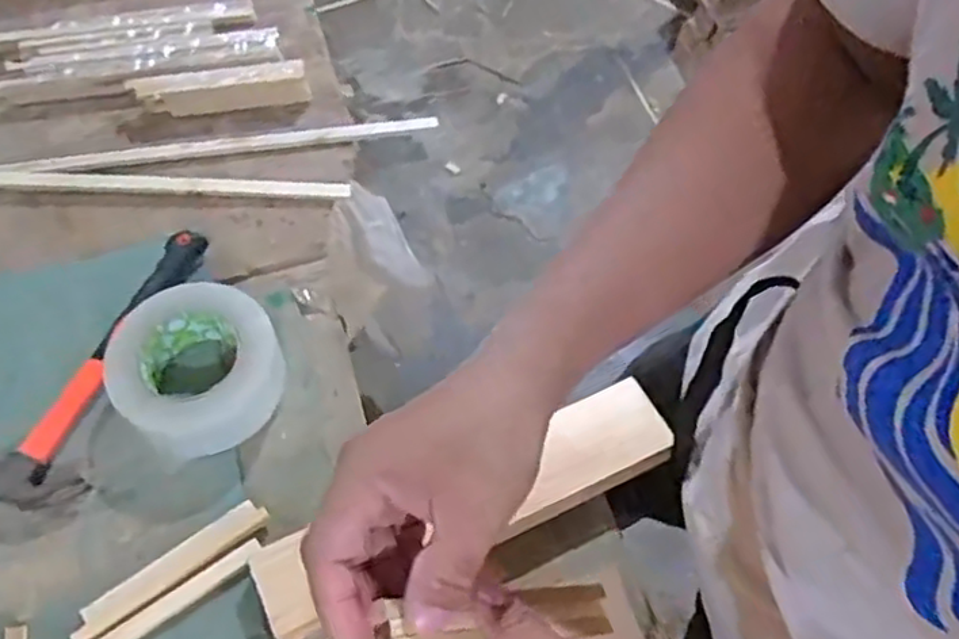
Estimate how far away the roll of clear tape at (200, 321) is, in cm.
63.6
